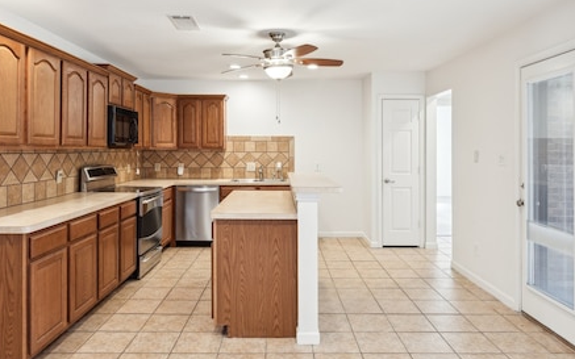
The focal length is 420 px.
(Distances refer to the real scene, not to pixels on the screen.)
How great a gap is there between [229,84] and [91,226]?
3663 mm

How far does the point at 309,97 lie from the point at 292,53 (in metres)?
2.81

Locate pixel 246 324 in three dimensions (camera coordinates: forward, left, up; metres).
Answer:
(3.06, 0.30, -1.05)

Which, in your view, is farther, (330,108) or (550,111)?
(330,108)

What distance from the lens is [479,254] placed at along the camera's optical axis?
4.35m

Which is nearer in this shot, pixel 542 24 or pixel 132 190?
pixel 542 24

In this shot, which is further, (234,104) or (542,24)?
(234,104)

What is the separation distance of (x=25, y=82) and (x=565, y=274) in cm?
405

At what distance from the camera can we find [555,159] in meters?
3.21

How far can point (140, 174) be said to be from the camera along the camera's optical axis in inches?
247

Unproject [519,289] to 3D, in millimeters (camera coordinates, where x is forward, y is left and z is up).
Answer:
(3659, -1927, -924)

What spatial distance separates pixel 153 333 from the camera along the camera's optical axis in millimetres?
3075

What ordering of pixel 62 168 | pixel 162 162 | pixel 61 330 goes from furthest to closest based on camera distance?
pixel 162 162 → pixel 62 168 → pixel 61 330

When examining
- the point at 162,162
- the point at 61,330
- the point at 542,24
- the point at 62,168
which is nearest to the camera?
the point at 61,330

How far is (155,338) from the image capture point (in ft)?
9.80

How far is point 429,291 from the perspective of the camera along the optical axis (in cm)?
417

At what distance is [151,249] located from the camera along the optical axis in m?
4.70

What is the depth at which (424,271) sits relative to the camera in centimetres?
485

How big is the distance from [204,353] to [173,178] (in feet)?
12.9

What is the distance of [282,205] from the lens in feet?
11.2

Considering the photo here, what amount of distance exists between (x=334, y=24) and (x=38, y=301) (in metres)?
3.03

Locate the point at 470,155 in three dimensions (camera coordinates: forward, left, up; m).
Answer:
(4.52, -1.90, 0.25)

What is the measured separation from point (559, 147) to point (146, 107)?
4.61 m
